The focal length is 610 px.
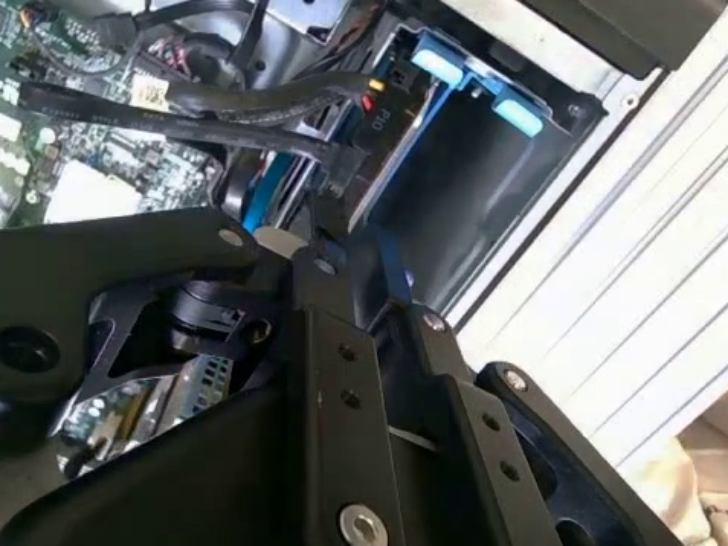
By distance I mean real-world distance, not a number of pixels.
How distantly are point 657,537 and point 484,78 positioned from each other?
6.10 inches

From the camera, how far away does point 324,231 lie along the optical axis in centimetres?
13.5

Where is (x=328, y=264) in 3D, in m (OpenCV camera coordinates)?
(-0.007, -0.002, 0.124)

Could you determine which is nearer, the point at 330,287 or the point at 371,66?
the point at 330,287

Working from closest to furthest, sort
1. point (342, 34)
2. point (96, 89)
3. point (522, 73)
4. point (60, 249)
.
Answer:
1. point (60, 249)
2. point (522, 73)
3. point (342, 34)
4. point (96, 89)

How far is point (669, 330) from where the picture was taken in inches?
16.86

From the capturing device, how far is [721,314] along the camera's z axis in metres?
0.423

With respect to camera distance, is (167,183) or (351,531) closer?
(351,531)

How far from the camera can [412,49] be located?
0.190 m

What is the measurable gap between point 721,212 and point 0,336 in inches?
16.37

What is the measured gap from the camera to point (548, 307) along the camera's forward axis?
415 millimetres

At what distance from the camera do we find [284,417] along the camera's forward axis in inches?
3.28

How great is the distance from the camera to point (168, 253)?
0.096 metres

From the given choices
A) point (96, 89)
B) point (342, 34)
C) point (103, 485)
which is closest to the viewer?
point (103, 485)

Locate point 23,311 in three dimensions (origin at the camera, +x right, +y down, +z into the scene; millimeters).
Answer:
(-40, 5, 69)

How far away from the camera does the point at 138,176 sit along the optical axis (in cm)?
33.8

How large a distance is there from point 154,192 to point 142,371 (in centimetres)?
27.0

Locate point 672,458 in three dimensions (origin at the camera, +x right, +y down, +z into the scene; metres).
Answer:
(0.276, 0.167, 0.560)

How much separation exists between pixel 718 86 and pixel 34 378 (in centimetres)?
38.7

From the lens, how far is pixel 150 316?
10.0 cm

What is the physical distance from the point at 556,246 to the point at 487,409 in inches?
12.48

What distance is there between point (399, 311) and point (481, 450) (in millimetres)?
44
